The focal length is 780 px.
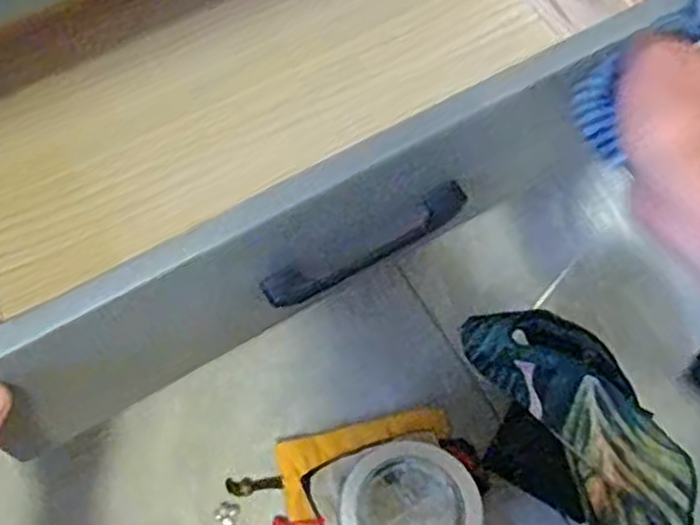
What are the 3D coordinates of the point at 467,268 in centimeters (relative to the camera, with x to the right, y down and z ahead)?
(9.2, 0.6, 63.2)

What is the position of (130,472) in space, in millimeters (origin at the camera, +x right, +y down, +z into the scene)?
(-161, 155, 552)

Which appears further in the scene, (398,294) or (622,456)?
(398,294)

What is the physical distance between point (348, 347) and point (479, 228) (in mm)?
144

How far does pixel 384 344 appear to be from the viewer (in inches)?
24.18

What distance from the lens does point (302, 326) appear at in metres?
0.608

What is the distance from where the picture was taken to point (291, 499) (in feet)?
1.746

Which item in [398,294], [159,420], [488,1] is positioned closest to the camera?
[488,1]

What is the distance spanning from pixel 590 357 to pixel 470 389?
104 mm

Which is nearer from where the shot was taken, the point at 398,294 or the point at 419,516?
the point at 419,516

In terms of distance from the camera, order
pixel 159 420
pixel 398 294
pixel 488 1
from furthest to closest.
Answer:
1. pixel 398 294
2. pixel 159 420
3. pixel 488 1

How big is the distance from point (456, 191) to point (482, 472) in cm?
23.3

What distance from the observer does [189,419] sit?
0.562 m

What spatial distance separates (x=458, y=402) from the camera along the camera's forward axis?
599mm

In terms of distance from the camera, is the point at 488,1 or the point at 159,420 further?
the point at 159,420

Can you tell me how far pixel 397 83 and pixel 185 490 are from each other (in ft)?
1.038

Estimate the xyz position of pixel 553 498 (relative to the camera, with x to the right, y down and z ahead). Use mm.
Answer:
(144, 170, 568)

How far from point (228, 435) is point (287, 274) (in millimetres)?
206

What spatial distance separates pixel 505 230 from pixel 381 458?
0.240 metres

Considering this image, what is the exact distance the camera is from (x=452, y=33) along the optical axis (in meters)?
0.502

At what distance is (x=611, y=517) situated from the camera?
505 mm

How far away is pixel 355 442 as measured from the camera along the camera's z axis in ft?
1.836

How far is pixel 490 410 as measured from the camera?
0.597 metres
